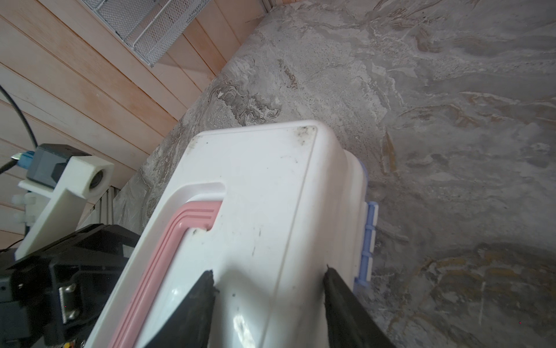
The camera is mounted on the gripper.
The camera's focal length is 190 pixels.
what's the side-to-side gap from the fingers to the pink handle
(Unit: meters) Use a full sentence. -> For the fingers to line up with the pink handle, the hand should shift 0.046 m left.
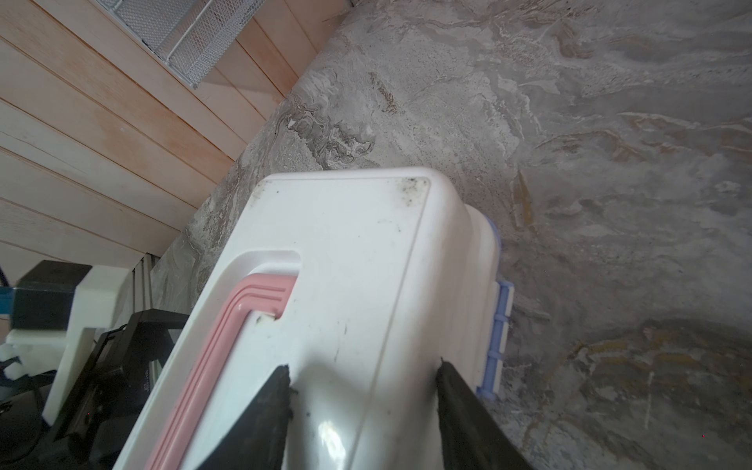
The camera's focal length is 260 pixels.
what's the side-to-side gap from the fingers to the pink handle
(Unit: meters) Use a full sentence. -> For the fingers to line up with the pink handle, the hand should shift 0.045 m left.
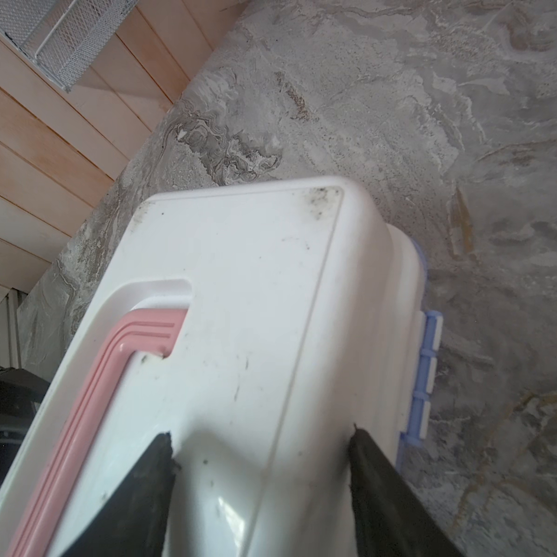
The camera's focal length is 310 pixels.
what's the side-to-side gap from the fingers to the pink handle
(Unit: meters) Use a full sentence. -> For the fingers to line up with the pink handle, the hand should shift 0.044 m left.
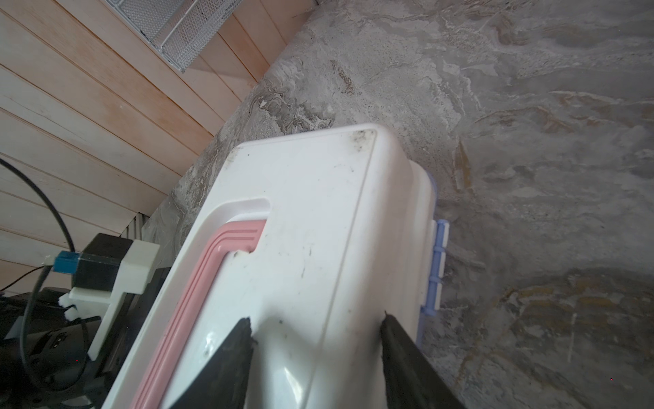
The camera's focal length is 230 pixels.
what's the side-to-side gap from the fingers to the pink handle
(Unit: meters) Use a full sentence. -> For the fingers to line up with the pink handle, the hand should shift 0.042 m left.
